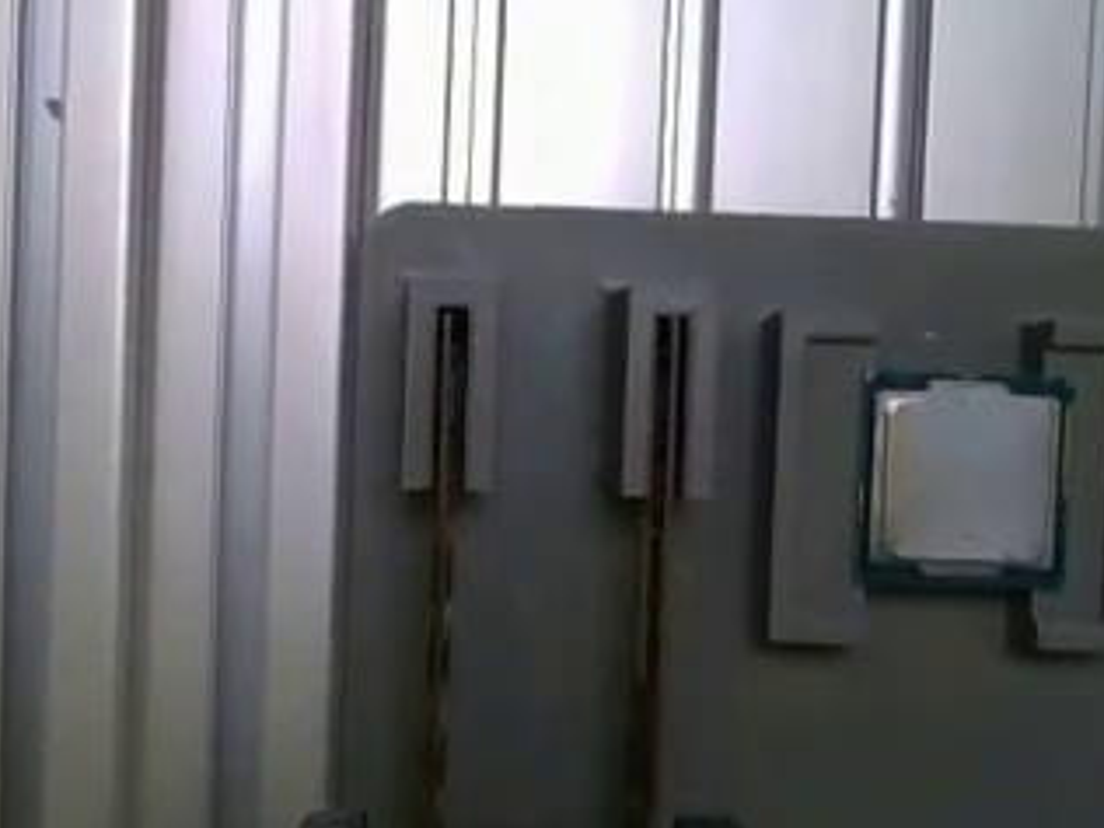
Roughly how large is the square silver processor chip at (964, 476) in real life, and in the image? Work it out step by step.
Real size ≈ 3.5 cm
Edges: (962, 582), (967, 380)
Apparent size = √((967 − 962)² + (582 − 380)²) = 202 px
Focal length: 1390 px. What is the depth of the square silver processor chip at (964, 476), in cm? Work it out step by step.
Depth = focal length × real size ÷ apparent size = 1390 × 3.5 ÷ 202 = 24.1 cm
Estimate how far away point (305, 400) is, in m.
0.252
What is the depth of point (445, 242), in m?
0.245
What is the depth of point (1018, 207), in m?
0.252
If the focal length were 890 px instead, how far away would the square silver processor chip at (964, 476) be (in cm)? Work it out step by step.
Depth = focal length × real size ÷ apparent size = 890 × 3.5 ÷ 202 = 15.4 cm
